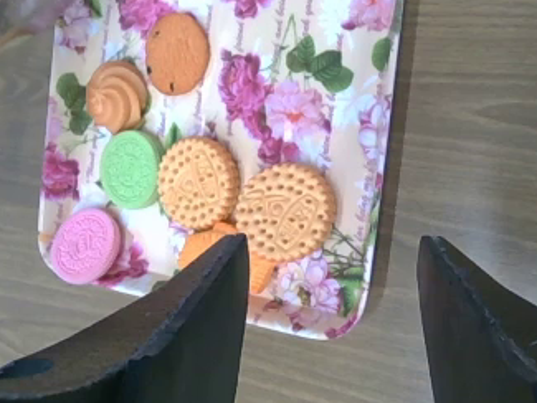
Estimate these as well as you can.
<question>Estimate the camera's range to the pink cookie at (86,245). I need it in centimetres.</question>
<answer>It's 36.3 centimetres away.</answer>
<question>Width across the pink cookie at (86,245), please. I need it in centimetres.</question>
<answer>4.4 centimetres, roughly.</answer>
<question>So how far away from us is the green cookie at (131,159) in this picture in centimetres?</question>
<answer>Roughly 35.5 centimetres.</answer>
